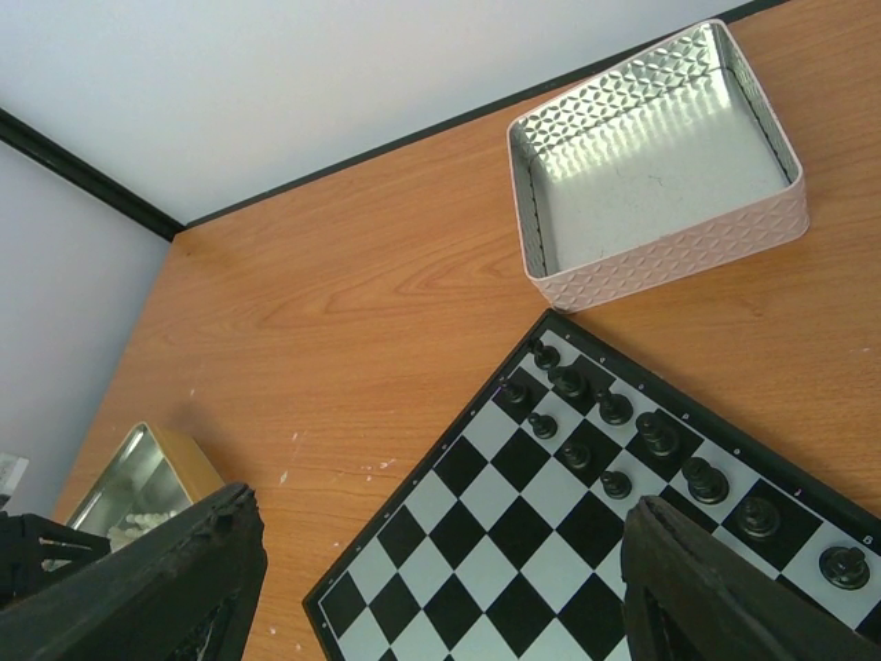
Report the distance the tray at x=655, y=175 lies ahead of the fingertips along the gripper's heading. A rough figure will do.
about 34 centimeters
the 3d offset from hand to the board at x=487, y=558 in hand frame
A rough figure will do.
right: 3 centimeters, then down: 21 centimeters, then forward: 16 centimeters
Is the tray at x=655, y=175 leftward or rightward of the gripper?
right
